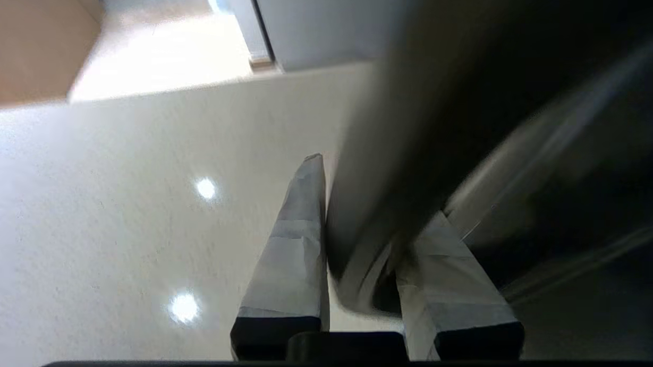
* **the spot at pixel (13, 339) depth (from camera):** 29.9 centimeters
* **far object the spot at pixel (186, 42) vs the spot at pixel (220, 105):** the spot at pixel (186, 42)
* **distance from camera to the spot at pixel (239, 51):** 208.2 centimeters
* **the spot at pixel (56, 91) z-depth:** 191.3 centimeters
* **the spot at pixel (202, 345) distance to camera:** 27.2 centimeters
* **the spot at pixel (212, 179) distance to camera:** 37.1 centimeters
